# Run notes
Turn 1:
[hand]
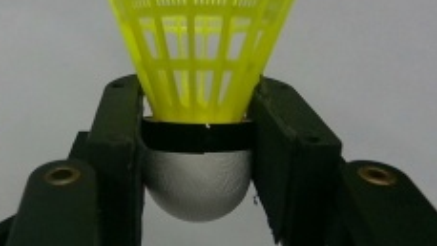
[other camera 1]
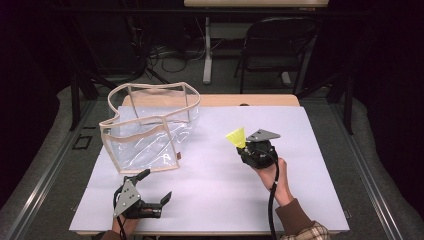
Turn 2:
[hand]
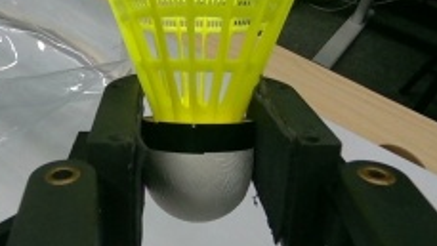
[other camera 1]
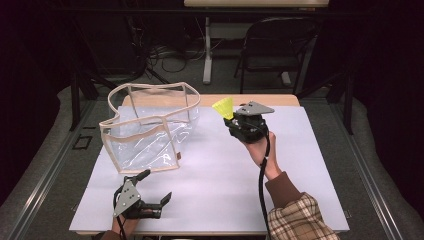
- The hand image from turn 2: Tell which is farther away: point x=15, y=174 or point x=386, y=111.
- Point x=386, y=111
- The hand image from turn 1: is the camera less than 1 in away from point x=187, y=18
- Nope
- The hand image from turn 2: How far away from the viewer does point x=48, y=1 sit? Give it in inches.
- Approximately 17 in
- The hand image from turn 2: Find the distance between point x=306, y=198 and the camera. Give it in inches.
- Approximately 3 in
